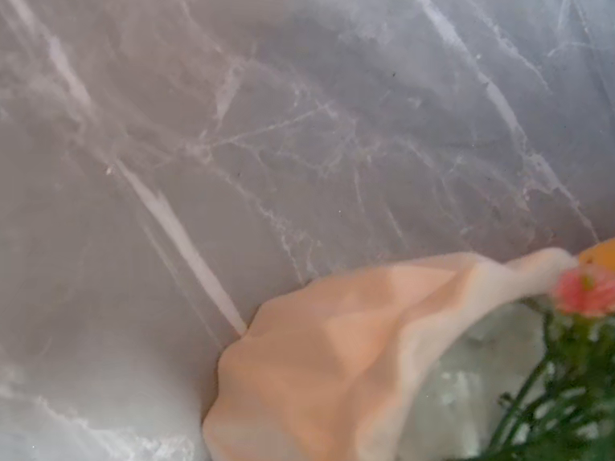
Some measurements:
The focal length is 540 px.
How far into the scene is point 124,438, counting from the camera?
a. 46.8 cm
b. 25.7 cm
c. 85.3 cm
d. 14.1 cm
d
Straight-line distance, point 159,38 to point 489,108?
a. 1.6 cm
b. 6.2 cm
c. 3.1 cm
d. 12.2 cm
d
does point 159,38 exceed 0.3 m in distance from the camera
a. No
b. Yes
a
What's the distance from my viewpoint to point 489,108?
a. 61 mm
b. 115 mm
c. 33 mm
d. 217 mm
d
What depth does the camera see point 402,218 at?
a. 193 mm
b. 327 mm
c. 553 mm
a
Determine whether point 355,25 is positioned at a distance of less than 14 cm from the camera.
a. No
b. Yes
a
